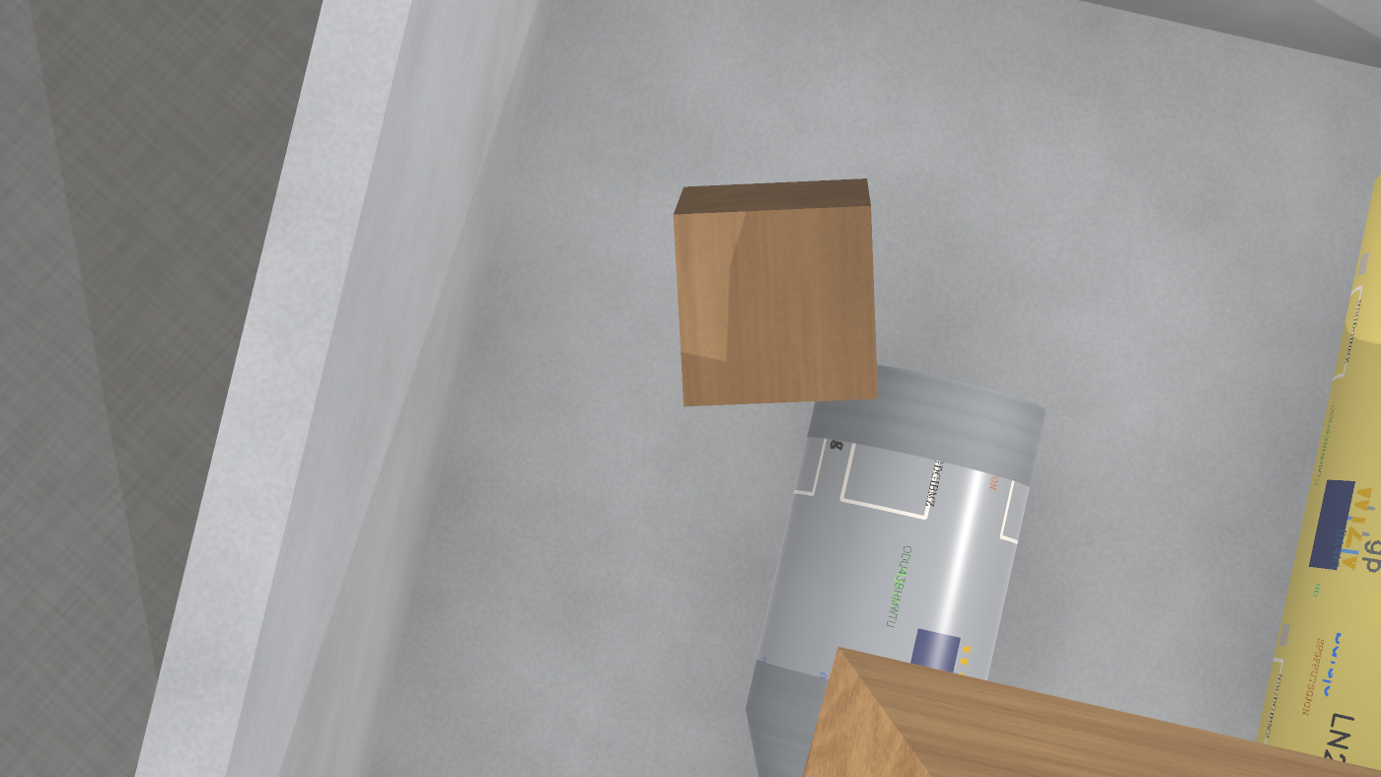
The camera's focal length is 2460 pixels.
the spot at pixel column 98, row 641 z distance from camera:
48.9 cm
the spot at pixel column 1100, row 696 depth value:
48.5 cm
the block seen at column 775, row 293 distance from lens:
41.9 cm
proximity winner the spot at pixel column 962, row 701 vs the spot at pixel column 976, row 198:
The spot at pixel column 962, row 701
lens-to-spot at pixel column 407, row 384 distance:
40.9 cm
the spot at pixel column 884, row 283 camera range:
49.0 cm
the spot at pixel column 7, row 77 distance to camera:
49.6 cm
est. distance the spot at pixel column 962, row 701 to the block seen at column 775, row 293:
8.4 cm
